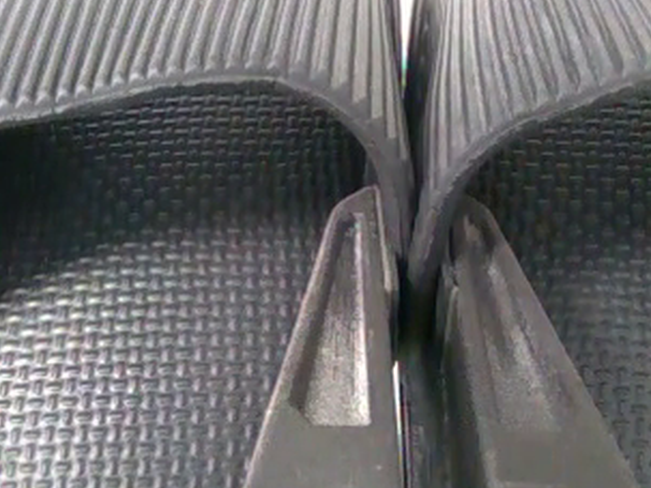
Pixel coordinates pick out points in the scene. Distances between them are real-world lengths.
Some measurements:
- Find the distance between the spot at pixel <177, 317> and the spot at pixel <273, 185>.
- Looks like 3.4 centimeters.
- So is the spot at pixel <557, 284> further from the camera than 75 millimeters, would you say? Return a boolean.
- true
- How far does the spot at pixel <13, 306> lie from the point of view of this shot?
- Maybe 14.7 centimeters.
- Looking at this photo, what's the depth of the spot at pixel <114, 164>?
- The depth is 15.9 centimeters.
